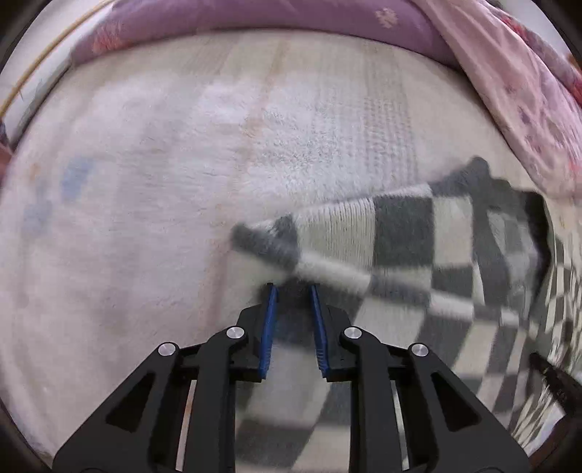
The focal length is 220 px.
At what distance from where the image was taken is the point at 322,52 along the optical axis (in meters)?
0.209

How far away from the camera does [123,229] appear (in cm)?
14.7

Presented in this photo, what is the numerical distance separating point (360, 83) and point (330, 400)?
0.961 ft

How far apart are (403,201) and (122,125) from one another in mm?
289

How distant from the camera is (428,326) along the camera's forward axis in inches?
4.97

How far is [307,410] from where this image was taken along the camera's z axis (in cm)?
11.5

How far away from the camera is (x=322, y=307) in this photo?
0.099 m

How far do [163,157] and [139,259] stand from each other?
0.090 metres

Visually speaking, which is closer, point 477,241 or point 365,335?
point 365,335

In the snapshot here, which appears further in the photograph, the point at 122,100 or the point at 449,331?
the point at 122,100

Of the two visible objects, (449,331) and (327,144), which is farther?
(327,144)

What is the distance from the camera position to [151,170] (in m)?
0.161

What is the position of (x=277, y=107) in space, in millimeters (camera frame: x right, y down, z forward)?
(-12, -117, 182)

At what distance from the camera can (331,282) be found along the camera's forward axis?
129 millimetres

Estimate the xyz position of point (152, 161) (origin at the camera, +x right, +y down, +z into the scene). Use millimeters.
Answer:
(-123, -66, 164)

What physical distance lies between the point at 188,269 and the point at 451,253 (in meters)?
0.196

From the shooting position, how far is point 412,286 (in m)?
0.133

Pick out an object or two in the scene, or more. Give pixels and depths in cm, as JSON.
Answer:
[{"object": "bed", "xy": [145, 182], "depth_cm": 15.8}]
